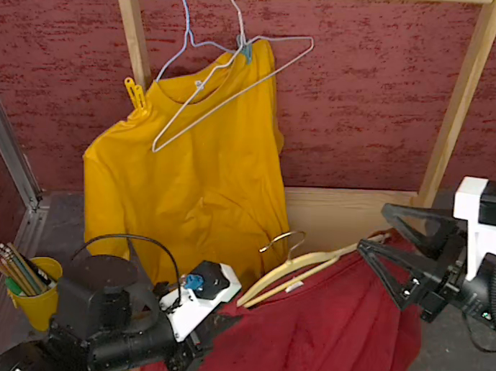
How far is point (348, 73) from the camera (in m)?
1.008
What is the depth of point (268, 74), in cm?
91.6
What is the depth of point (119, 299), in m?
0.483
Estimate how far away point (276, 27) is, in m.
0.936
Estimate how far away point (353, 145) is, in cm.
114.0
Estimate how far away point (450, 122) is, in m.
0.872
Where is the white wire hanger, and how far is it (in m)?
(265, 77), 0.917 m
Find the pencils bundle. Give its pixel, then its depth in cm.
(9, 260), 89.5 cm
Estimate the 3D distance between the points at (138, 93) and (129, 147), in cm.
8.2
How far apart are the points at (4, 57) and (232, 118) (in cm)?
45.5
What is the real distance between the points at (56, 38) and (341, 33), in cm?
52.4
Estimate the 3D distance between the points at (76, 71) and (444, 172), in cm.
72.3
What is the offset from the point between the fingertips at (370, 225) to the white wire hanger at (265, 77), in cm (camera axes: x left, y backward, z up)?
10.6, -37.0, 27.5
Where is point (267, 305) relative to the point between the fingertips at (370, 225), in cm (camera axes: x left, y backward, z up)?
10.6, -10.2, -9.7
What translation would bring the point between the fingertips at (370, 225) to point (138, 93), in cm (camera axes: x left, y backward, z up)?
28.4, -17.8, 19.1
